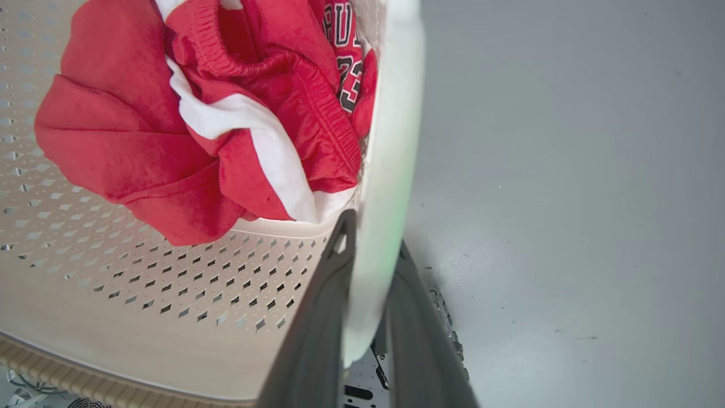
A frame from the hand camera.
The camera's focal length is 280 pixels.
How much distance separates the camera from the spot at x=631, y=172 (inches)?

Roughly 14.4 inches.

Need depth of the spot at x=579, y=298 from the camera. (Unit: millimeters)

Roughly 408 millimeters.

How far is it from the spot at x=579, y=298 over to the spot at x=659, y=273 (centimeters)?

Roughly 11.6 centimeters.

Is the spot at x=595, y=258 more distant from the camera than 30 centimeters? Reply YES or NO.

YES.

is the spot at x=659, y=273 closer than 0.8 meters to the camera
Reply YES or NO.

YES.

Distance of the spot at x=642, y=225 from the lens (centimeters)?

Roughly 37.5 centimeters.

